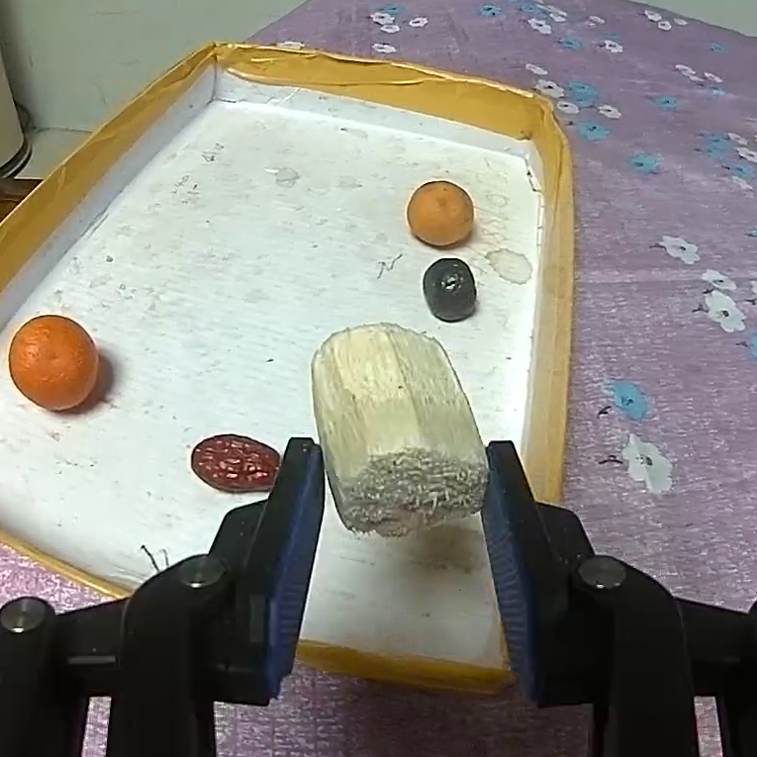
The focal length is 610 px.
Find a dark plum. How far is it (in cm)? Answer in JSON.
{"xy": [449, 289], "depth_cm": 24.6}
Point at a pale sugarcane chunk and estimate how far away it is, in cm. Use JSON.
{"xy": [394, 426], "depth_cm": 9.6}
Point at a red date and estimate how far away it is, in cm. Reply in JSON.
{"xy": [235, 464], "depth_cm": 18.2}
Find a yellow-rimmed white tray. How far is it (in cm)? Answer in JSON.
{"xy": [387, 69], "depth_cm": 34.8}
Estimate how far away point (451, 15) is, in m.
0.527
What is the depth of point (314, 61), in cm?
35.2
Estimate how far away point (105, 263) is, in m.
0.257
